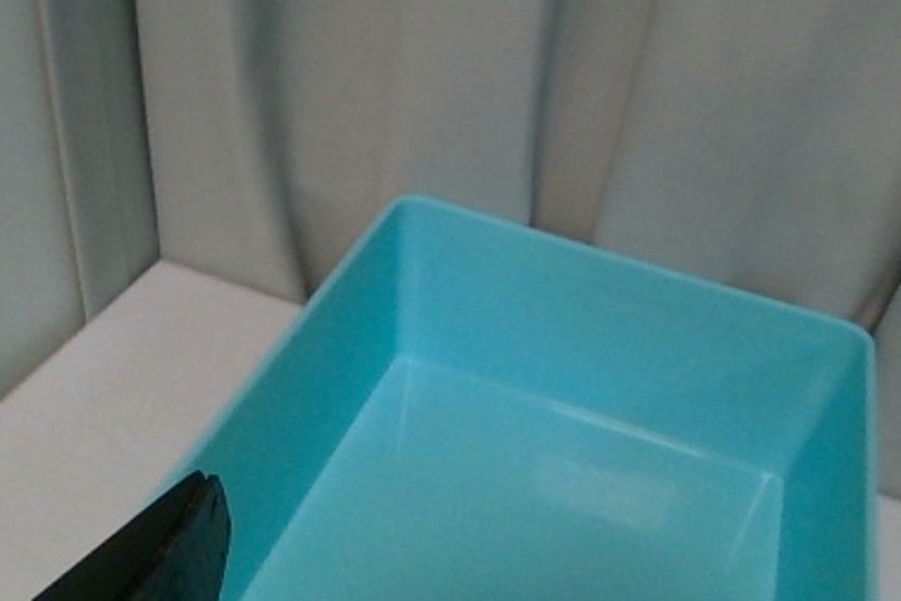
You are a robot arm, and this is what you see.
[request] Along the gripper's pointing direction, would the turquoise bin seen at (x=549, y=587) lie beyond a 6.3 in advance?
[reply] yes
